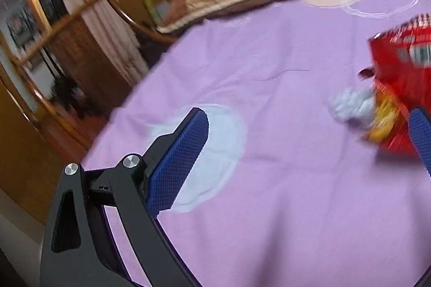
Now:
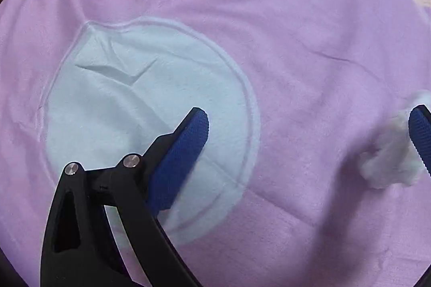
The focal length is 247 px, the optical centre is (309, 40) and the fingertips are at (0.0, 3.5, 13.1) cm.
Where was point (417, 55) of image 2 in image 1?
[342, 40]
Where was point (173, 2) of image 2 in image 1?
[190, 97]
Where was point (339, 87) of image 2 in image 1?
[280, 87]
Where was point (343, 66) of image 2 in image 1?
[282, 75]
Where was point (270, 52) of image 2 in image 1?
[245, 91]
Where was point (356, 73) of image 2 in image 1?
[289, 74]
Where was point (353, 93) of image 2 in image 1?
[290, 85]
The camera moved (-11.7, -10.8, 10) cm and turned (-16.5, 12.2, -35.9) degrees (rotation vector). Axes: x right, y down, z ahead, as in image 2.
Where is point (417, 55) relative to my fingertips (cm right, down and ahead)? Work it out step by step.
Match in image 1: (342, 40)
Lens distortion: small
Without the rotation = (342, 40) rotated by (16.5, -12.2, 35.9) degrees = (308, -24)
Disparity in x = 308 - 417 = -109 px
Pixels from centre = 308 - 309 = -1 px
Depth = (focal length × move right - pixels from centre × move ahead) / disparity = (247 × (-11.7) - (-1) × 10) / (-109) = (-2889.9 - (-10)) / (-109) = -2879.9 / (-109) = 26.4 cm
Right of the camera ≈ 12.4 cm
Down from the camera ≈ 1.7 cm
From the fingertips = (right, down, depth) - fingertips = (12.4, 1.7, 26.4) - (0.0, 3.5, 13.1) = (12.4, -1.8, 13.3) cm
Would the fingertips close on that exact spot? no
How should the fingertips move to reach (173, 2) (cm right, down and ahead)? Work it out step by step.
Match in image 1: (190, 97)
Lens distortion: large, but it has little effect on this depth
Without the rotation = (190, 97) rotated by (16.5, -12.2, 35.9) degrees = (126, -80)
Disparity in y = -80 - 2 = -82 px
Pixels from centre = -80 - 40 = -120 px
Depth = (focal length × move down - pixels from centre × move ahead) / disparity = (247 × (-10.8) - (-120) × 10) / (-82) = (-2667.6 - (-1200)) / (-82) = -1467.6 / (-82) = 17.9 cm
Right of the camera ≈ -11.2 cm
Down from the camera ≈ -3.1 cm
From the fingertips = (right, down, depth) - fingertips = (-11.2, -3.1, 17.9) - (0.0, 3.5, 13.1) = (-11.2, -6.6, 4.8) cm
Would the fingertips close on that exact spot? no
